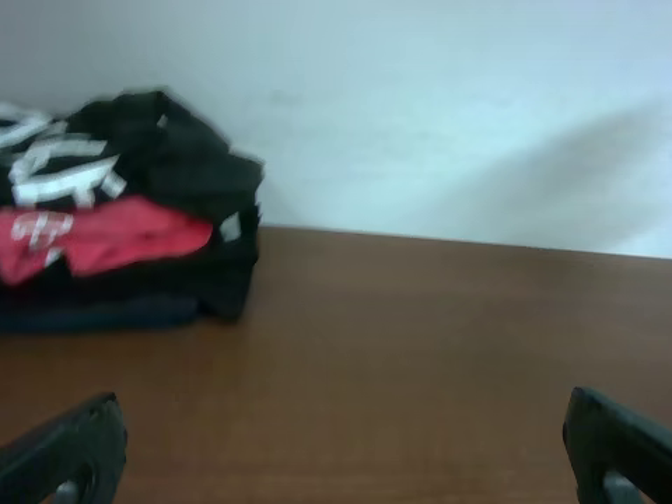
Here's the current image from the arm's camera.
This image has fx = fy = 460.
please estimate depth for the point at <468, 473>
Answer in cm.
30.7
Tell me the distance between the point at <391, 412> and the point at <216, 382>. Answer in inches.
5.5
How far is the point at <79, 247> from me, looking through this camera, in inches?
14.0
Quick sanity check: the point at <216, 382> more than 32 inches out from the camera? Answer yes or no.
No
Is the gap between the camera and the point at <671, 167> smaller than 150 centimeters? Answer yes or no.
Yes
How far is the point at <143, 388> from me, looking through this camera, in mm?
348
